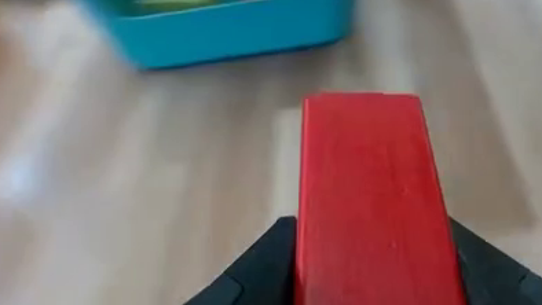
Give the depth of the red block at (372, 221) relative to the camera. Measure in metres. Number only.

0.085

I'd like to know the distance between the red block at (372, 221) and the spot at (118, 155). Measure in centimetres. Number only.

23.7

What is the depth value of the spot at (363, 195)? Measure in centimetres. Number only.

8.9

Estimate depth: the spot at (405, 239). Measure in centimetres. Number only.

8.2

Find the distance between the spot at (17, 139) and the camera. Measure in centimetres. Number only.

32.6

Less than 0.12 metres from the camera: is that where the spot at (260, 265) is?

Yes

